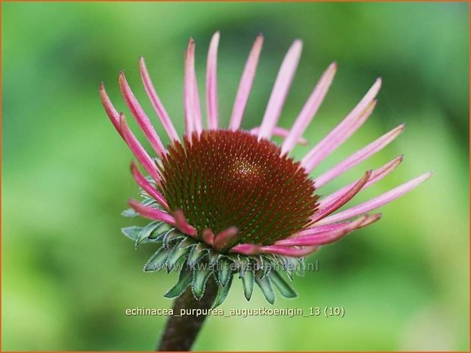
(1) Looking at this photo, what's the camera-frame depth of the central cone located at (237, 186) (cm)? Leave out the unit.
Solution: 17.1
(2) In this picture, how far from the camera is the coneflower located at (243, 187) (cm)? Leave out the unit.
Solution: 17.2
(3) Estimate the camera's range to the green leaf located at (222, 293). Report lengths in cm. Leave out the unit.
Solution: 16.1
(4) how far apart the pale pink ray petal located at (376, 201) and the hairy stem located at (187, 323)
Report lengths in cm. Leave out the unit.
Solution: 4.0
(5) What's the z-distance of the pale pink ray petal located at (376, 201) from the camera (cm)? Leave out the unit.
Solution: 17.3
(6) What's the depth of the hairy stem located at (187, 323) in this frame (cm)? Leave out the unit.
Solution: 17.2
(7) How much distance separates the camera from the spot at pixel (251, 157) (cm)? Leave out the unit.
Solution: 17.8
